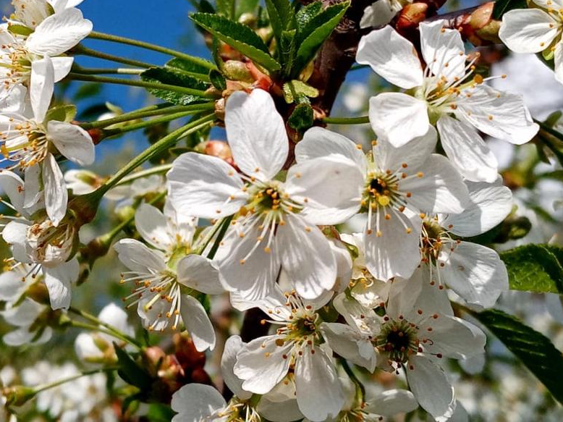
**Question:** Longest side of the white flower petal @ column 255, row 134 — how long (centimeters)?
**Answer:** Maybe 1.2 cm.

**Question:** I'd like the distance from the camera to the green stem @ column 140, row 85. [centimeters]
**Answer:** That's 11.9 cm.

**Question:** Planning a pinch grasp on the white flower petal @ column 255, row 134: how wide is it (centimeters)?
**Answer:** About 0.7 cm across.

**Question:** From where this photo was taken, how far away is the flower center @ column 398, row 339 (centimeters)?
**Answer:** Maybe 11.6 cm.

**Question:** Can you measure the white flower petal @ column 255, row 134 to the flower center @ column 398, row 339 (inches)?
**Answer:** 1.4 in

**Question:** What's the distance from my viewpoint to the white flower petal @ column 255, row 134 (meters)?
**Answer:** Looks like 0.106 m.

